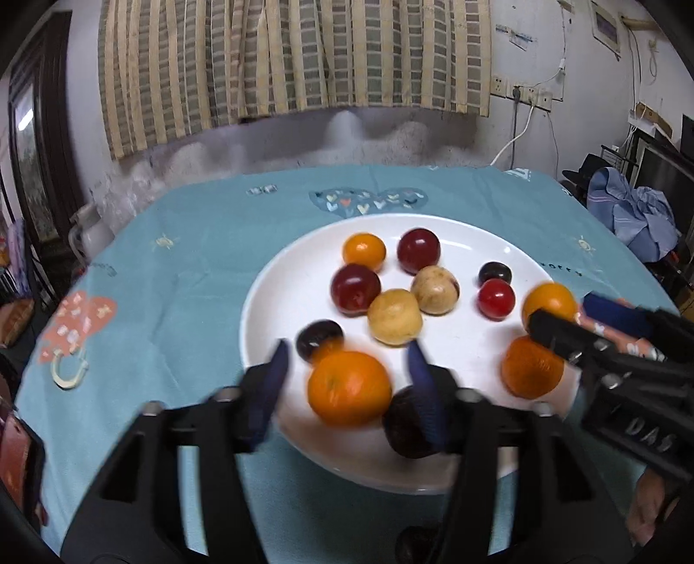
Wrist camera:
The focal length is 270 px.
camera-to-teal tablecloth @ (174, 260) distance ... 27.5 cm
point-to-point distance the small orange tomato @ (363, 250)–the striped curtain @ (295, 57) ... 70.7 cm
nearest to cam (the small dark fruit @ (319, 339)|the orange mandarin @ (349, 387)) ... The orange mandarin
